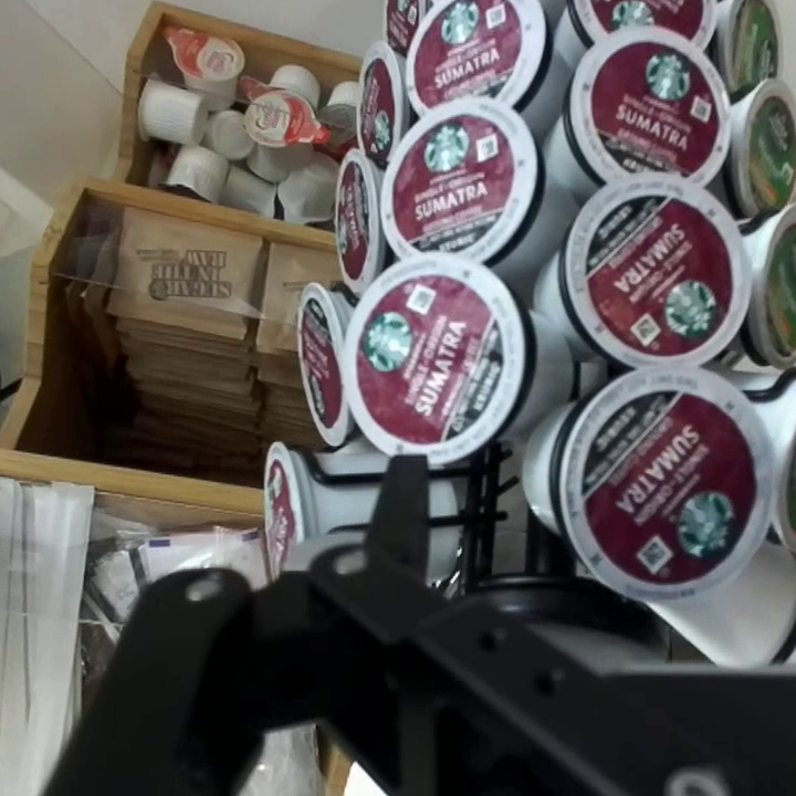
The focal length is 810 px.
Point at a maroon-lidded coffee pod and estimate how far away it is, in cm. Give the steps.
Position in the image: (670, 482)
Edge pixels: (580, 558), (752, 405)
Apparent size = √((752 − 580)² + (558 − 405)²) = 230 px
Real size ≈ 5.2 cm
Depth = focal length × real size / apparent size = 810 × 5.2 / 230 = 18.3 cm
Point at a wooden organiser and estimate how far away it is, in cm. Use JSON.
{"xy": [44, 469], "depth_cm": 30.2}
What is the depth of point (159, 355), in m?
0.404
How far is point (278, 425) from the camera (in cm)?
45.0
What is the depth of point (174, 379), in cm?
41.7
